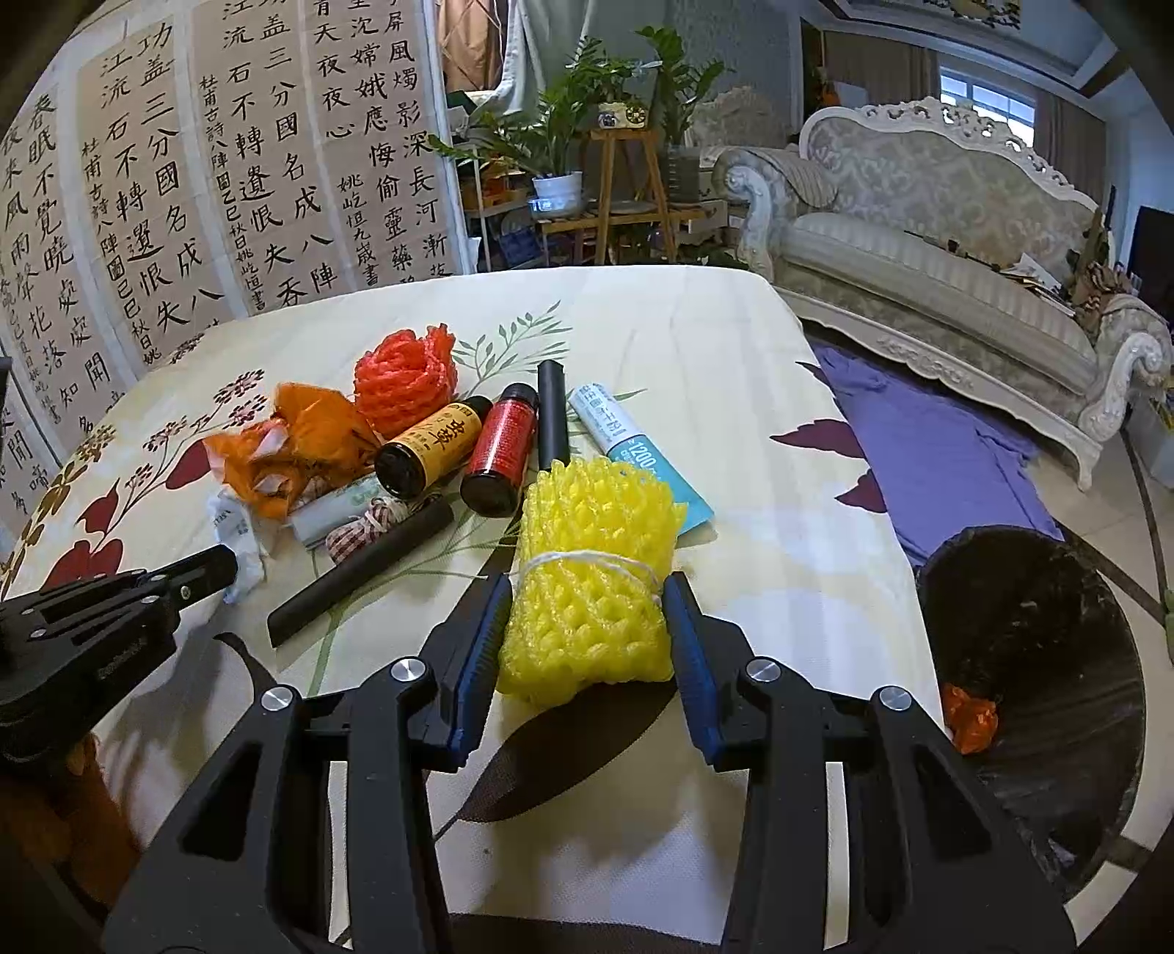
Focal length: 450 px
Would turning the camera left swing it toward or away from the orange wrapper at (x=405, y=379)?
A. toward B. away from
A.
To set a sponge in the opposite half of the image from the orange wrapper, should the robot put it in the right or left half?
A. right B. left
A.
